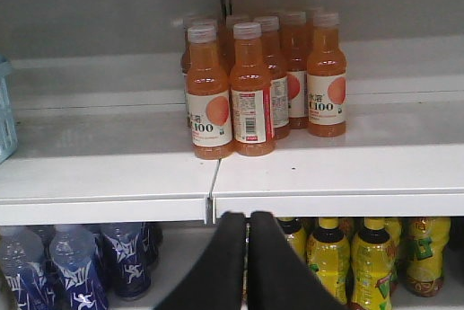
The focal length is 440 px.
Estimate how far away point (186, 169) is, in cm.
65.6
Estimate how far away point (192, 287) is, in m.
0.079
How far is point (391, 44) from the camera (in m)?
0.829
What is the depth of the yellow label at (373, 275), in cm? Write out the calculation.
True size ≈ 5.3 cm
Endpoints: (354, 274), (390, 276)
Size in the image = √((390 - 354)² + (276 - 274)²) = 36 px
Depth = focal length · true size / size in the image = 440 · 5.3 / 36 = 64.8 cm
